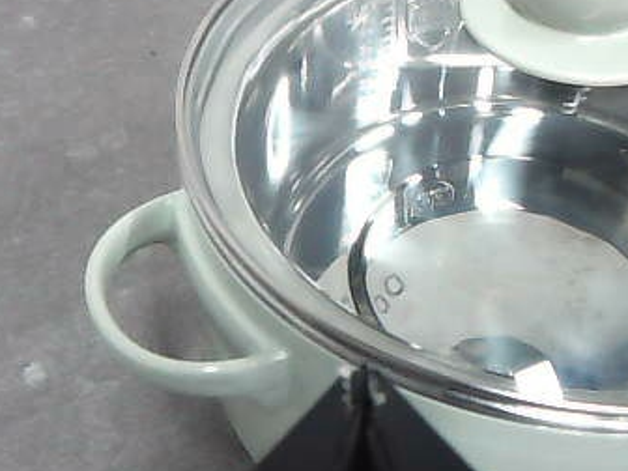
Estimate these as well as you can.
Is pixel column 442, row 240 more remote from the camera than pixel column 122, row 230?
Yes
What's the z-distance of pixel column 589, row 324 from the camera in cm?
35.3 cm
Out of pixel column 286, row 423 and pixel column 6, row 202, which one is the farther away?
Pixel column 6, row 202
